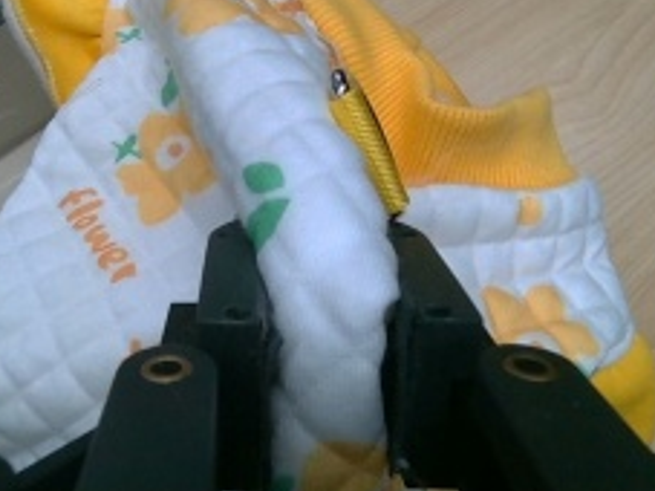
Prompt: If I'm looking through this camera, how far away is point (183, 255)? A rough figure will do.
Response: 0.11 m

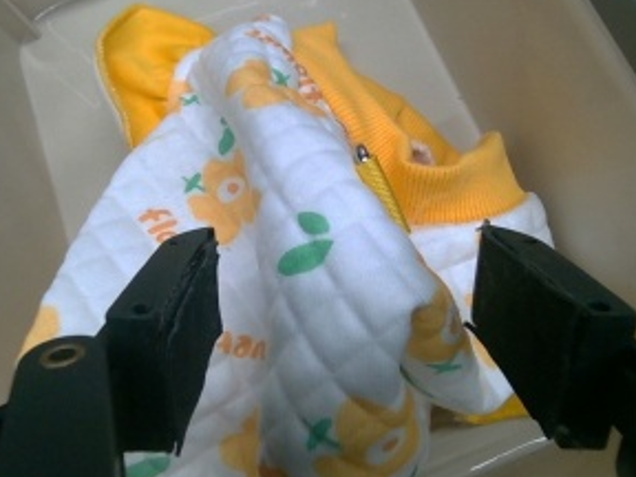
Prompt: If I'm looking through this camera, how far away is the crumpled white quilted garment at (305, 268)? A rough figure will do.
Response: 0.09 m

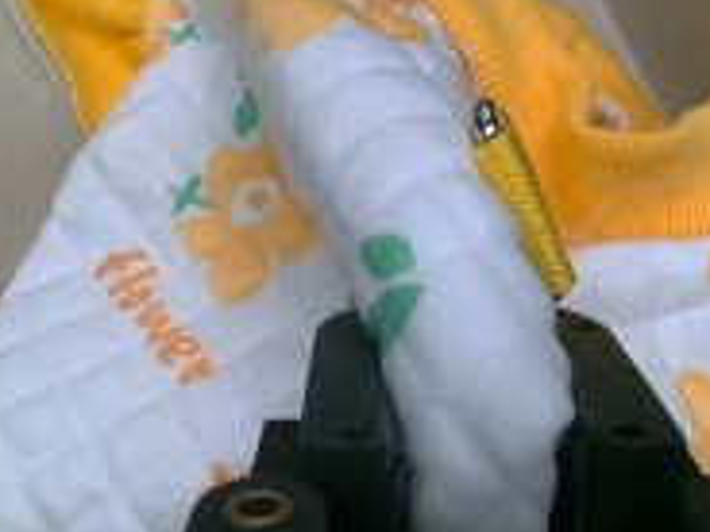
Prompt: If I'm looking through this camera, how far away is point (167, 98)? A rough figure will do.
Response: 0.14 m

